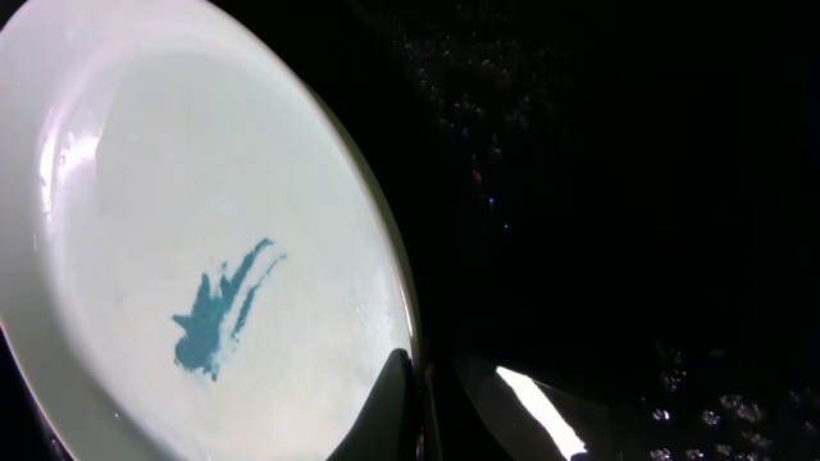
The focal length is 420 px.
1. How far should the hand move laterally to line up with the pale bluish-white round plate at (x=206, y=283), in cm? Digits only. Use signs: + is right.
-6.4
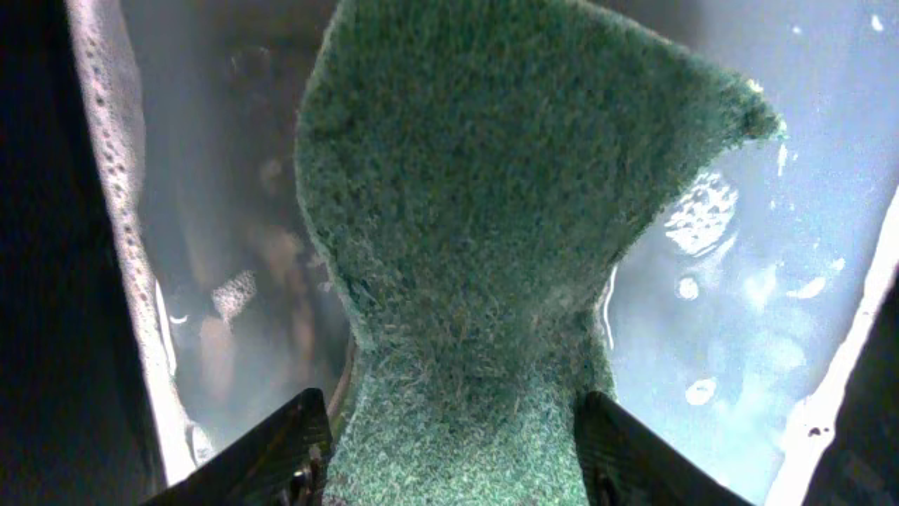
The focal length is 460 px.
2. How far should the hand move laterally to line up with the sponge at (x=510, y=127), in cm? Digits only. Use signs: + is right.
1.0
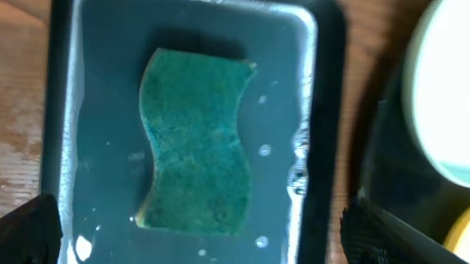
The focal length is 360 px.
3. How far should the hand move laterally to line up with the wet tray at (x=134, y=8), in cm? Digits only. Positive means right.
-4.6
